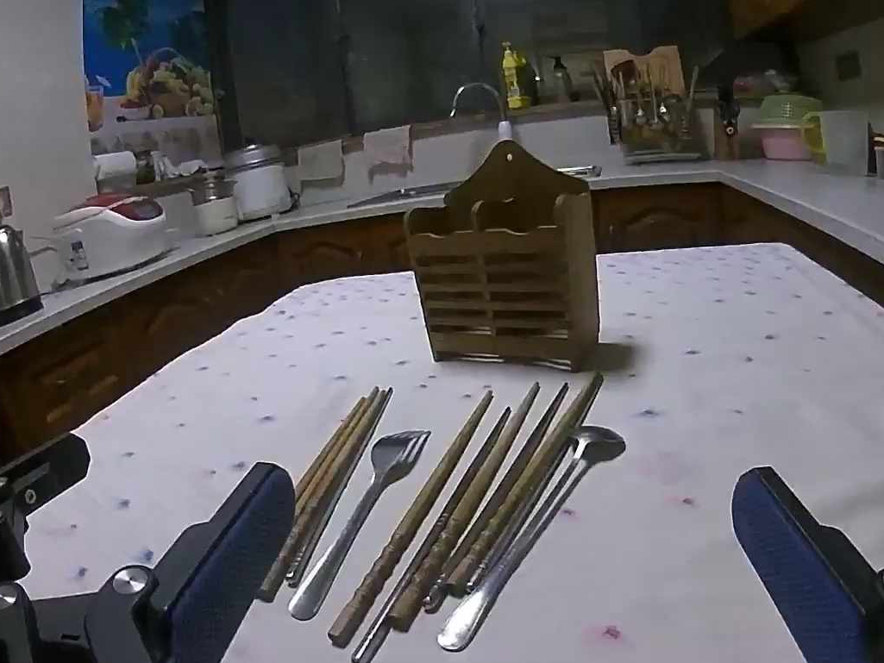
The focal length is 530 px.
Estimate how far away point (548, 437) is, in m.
0.329
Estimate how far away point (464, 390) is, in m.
0.413
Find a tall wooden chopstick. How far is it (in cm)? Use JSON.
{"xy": [371, 584], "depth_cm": 21.8}
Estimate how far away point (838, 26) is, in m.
1.286
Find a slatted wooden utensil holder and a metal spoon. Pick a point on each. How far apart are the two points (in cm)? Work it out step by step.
Slatted wooden utensil holder: at (500, 258), depth ≈ 41.7 cm
Metal spoon: at (596, 445), depth ≈ 31.3 cm
Offset in the image plane ≈ 13.7 cm
Depth offset = 41.7 - 31.3 = 10.4 cm
Distance = √(offset in the image plane² + depth offset²) = √(13.7² + 10.4²) = 17.2 cm
